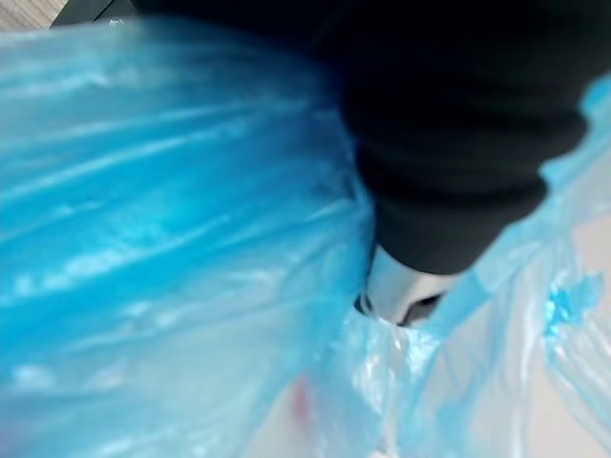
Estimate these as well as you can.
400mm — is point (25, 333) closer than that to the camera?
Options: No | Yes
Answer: Yes
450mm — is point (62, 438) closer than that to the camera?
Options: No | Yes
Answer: Yes
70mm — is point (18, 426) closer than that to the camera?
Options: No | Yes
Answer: No
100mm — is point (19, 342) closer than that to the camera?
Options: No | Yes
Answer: No
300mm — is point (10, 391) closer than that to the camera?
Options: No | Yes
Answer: Yes
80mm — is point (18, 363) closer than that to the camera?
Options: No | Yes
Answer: No
